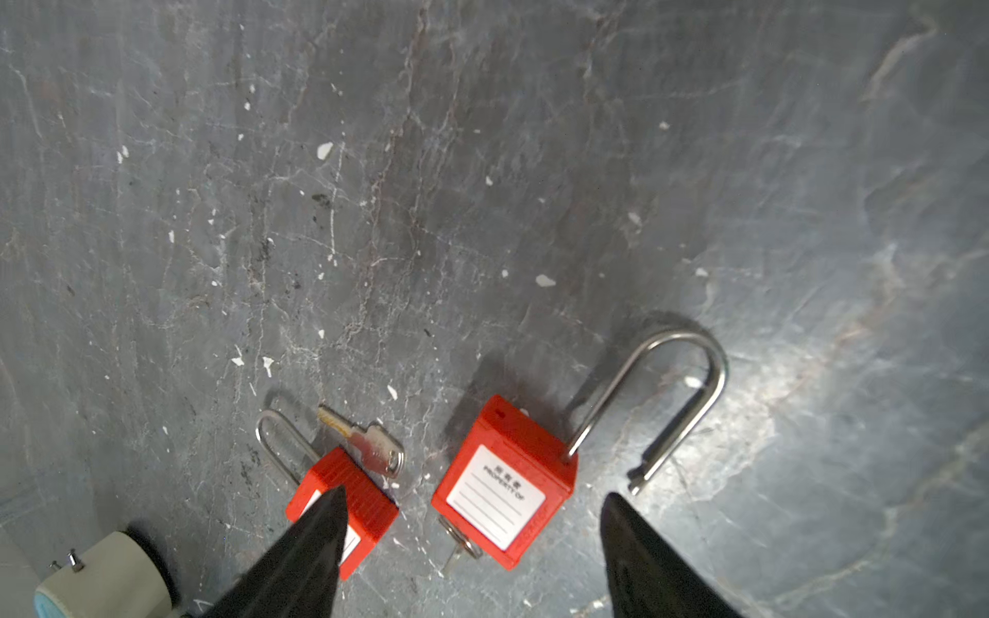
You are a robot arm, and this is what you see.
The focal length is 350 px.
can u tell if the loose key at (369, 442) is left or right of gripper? left
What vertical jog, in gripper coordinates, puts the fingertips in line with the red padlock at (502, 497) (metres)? down 0.027
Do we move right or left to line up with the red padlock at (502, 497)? right
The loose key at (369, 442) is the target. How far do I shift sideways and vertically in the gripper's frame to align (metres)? left 0.049; down 0.043
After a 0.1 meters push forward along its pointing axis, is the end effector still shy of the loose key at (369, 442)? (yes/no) no
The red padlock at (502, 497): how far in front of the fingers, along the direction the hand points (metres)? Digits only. 0.022
